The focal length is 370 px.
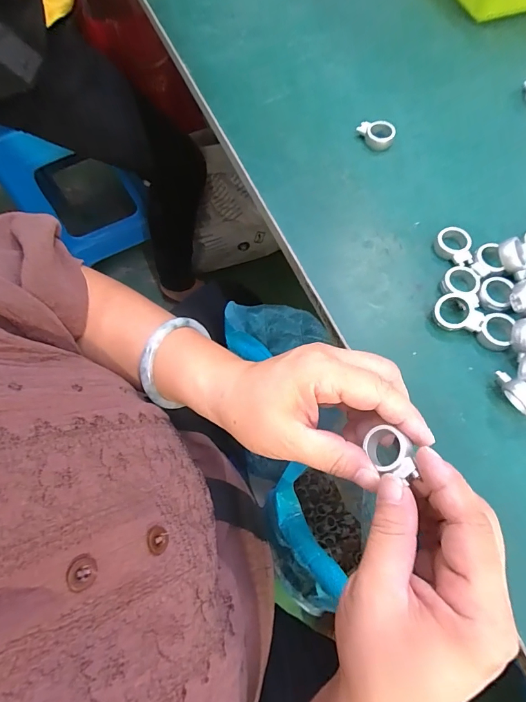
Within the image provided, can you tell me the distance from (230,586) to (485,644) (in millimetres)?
153

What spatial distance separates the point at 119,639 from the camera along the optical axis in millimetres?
162

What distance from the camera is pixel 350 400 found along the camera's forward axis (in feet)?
0.647

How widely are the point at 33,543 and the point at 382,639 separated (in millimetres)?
152

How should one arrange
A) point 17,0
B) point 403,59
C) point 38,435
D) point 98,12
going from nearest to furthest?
point 38,435, point 403,59, point 17,0, point 98,12

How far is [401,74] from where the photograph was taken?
378 millimetres

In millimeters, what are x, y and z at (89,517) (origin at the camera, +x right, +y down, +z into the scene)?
(-82, 78, 174)

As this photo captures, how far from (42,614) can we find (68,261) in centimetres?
22.0

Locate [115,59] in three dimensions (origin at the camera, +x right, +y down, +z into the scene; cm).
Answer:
(-28.3, -56.0, 71.1)

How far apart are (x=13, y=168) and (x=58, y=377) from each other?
0.824 metres

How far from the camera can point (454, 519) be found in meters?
0.163

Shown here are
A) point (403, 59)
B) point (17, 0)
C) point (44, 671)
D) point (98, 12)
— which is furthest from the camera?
point (98, 12)

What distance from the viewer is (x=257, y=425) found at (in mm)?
209

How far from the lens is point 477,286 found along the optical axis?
0.899 feet

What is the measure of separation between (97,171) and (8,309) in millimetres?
1183

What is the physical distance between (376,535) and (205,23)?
1.761 ft

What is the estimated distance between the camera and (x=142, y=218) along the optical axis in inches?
38.88

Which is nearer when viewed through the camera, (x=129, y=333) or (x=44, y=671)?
(x=44, y=671)

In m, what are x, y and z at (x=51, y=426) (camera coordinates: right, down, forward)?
(-0.104, 0.037, 0.181)

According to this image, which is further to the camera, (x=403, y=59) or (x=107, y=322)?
(x=403, y=59)

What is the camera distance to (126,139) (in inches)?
27.63

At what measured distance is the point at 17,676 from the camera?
13.5 centimetres

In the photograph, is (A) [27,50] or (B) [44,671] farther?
(A) [27,50]
